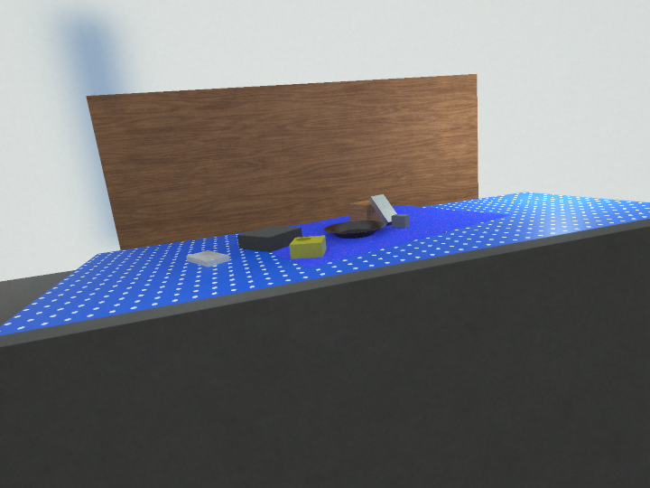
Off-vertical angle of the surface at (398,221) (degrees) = 0
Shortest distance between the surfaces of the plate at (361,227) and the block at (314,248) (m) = 0.06
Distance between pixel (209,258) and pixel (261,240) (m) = 0.11
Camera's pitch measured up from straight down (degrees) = 77
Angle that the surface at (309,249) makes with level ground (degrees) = 90
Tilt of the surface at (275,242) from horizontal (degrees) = 90
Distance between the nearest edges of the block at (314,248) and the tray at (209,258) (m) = 0.13
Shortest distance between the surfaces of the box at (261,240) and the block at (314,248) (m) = 0.05
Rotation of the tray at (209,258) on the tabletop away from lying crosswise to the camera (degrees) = 46
